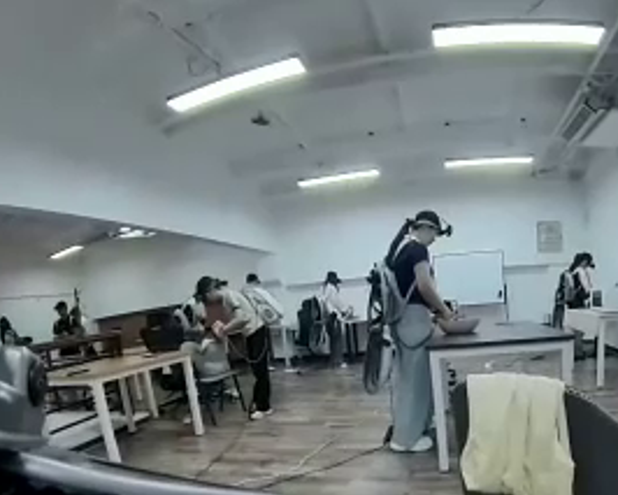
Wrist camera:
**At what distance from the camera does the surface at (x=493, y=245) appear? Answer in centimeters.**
It's 517.9 cm away.

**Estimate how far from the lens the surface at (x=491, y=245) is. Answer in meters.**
Close to 5.191 m.

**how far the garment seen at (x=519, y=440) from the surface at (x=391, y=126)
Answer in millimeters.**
Best guess: 4901 mm.

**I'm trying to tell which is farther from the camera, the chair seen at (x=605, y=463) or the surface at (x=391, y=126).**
The surface at (x=391, y=126), I'd say.

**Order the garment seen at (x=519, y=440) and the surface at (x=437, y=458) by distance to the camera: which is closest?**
Pretty sure it's the garment seen at (x=519, y=440).

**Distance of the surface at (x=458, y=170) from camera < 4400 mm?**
No.

